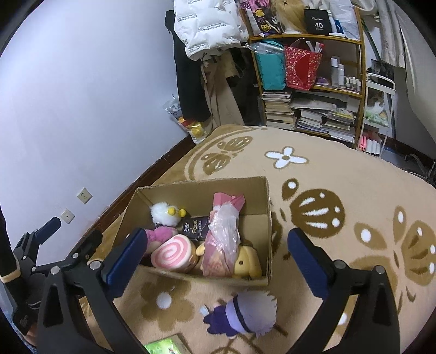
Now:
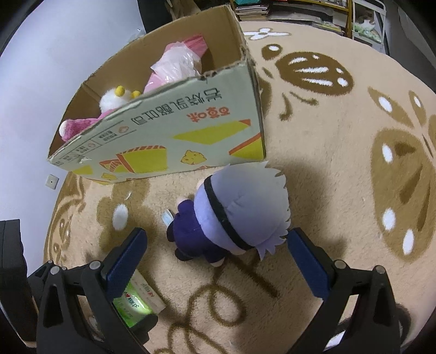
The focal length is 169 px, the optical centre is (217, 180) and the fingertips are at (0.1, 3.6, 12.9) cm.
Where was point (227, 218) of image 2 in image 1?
[244, 321]
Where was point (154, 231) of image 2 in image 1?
[192, 315]
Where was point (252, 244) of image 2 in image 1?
[253, 330]
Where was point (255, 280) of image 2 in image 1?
[251, 346]
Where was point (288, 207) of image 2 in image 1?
[275, 315]
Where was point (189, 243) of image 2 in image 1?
[219, 327]
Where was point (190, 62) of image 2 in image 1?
[234, 226]
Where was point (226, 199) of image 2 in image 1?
[245, 314]
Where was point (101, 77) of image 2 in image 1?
[154, 191]
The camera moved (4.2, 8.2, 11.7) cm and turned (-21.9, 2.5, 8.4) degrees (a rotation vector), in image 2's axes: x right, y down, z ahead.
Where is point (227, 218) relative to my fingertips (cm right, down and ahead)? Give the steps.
In image 1: (244, 321)
Lens distortion: too large to triangulate
Depth ≈ 10.6 cm
Right of the camera = (x − centre x) × depth / focal length = (227 − 217) × 10.6 / 169 = 0.6 cm
Down from the camera = (y − centre y) × depth / focal length = (218 − 180) × 10.6 / 169 = 2.4 cm
Offset = (right, down, depth) − fingertips = (0.6, 2.4, 10.6) − (0.1, 3.6, 12.9) = (0.5, -1.2, -2.3) cm
Would closing now pinch that exact spot? maybe
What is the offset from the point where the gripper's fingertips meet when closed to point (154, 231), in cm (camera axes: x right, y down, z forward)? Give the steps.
In image 1: (192, 315)
Lens distortion: too large to triangulate
Depth ≈ 17.0 cm
Right of the camera ≈ -6.9 cm
Down from the camera ≈ 5.5 cm
Offset = (right, down, depth) − fingertips = (-6.9, 5.5, 17.0) − (0.1, 3.6, 12.9) = (-7.0, 1.9, 4.1) cm
Would closing now pinch that exact spot? no
